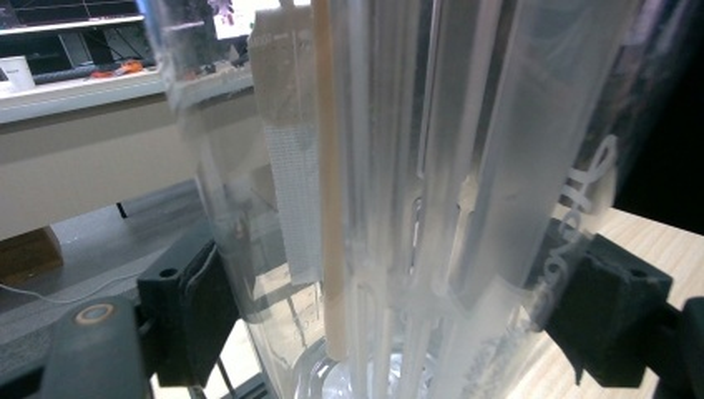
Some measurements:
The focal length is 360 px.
Measured from the camera, point x=27, y=330 is 1.23 metres away.
From the viewpoint, point x=153, y=231 is farther than point x=32, y=235 by approximately 0.28 metres.
For point x=141, y=251 versus point x=156, y=201, the deeper object is point x=156, y=201.
Point x=205, y=321 lies at roughly 0.07 metres from the camera.
The camera's distance to point x=173, y=238 comes out to 1.68 metres.
The real-world distance between point x=141, y=251 and point x=153, y=231 is approximately 0.16 metres.
